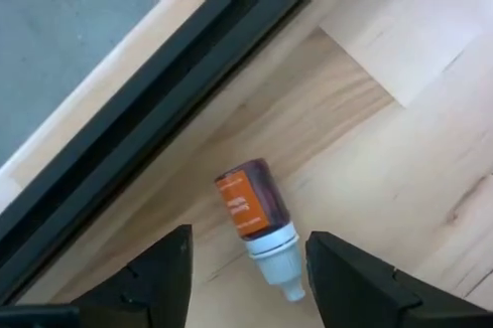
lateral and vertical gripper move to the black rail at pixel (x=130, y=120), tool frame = The sideways and vertical offset from the gripper's axis to the black rail at pixel (x=130, y=120) is 41 millimeters left and 38 millimeters up.
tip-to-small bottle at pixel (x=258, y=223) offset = 1 millimeter to the right; 8 millimeters up; 2 millimeters back.
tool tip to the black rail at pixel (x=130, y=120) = 57 millimeters.
